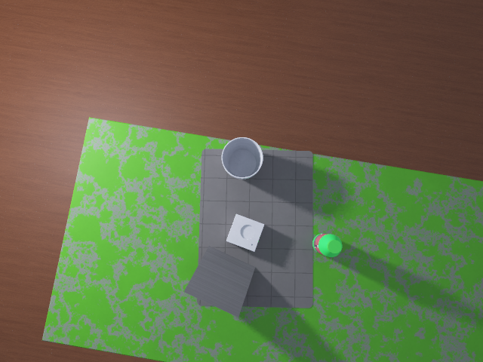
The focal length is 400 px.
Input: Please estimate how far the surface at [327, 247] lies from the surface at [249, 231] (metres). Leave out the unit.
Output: 0.20
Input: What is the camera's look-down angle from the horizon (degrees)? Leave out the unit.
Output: 84
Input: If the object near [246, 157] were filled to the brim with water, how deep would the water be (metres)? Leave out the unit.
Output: 0.09
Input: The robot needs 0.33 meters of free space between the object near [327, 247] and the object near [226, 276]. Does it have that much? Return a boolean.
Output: False
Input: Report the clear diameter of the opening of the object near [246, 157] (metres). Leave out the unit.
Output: 0.10
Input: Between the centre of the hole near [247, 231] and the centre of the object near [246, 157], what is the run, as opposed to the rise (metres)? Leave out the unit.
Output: 0.18
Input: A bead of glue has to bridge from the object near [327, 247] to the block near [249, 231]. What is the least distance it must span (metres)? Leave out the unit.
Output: 0.13
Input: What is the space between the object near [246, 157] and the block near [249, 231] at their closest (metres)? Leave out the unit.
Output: 0.09
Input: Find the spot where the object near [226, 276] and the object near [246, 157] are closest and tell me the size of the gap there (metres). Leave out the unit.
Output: 0.19
